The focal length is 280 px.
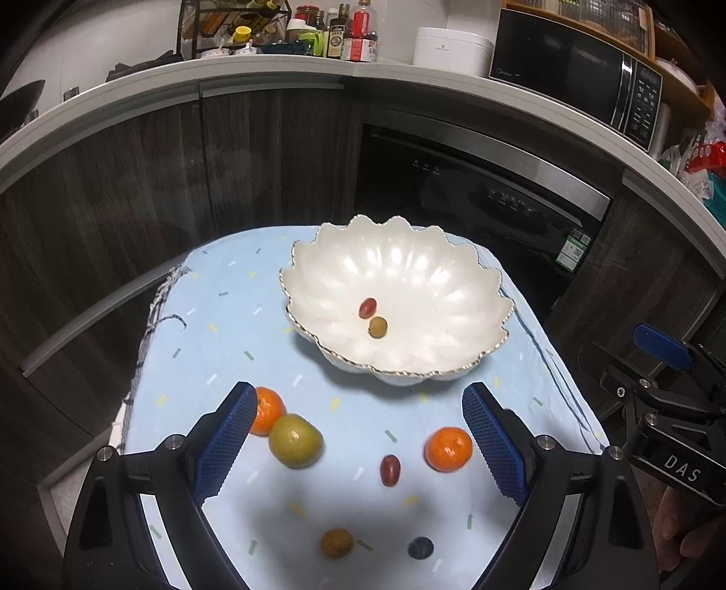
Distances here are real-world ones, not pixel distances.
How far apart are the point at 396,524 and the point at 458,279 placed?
32.9cm

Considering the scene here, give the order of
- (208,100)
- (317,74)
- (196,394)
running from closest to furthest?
(196,394) < (208,100) < (317,74)

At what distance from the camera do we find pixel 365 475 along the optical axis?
223 mm

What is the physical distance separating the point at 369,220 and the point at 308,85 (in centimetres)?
37.9

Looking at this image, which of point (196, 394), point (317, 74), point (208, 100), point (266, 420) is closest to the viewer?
point (266, 420)

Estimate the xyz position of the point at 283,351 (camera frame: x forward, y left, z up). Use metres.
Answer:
(0.313, 0.085, -0.047)

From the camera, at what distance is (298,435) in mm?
205

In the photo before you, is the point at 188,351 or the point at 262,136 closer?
the point at 188,351

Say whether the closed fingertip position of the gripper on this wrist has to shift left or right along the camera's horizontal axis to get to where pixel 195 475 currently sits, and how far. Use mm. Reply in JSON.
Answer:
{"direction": "left", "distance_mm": 45}

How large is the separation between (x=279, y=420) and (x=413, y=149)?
0.596m

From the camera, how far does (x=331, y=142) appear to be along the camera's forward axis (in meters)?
0.614

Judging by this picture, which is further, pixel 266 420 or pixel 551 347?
pixel 551 347

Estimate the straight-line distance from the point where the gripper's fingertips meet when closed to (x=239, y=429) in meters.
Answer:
0.060

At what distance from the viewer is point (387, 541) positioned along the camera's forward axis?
0.177 m

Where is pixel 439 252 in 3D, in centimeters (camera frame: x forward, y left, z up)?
(40.9, -12.8, 8.9)

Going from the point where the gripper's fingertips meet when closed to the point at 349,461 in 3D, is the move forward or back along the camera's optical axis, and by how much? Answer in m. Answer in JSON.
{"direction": "forward", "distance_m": 0.101}

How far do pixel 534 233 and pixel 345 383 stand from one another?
18.23 inches

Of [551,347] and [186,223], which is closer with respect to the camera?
[551,347]

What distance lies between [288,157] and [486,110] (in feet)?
1.438

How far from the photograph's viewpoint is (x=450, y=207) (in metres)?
0.570

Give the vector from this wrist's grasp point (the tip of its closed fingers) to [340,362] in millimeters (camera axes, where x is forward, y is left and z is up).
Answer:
(113, 14, -11)

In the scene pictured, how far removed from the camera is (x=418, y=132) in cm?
51.4

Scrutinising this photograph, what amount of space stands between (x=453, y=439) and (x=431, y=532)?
0.092 m

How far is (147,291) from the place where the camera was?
464 millimetres

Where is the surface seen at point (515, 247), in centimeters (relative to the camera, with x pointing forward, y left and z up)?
(50.6, -33.3, 13.3)

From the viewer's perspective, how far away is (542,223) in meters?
0.434

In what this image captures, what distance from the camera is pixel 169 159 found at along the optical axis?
359 millimetres
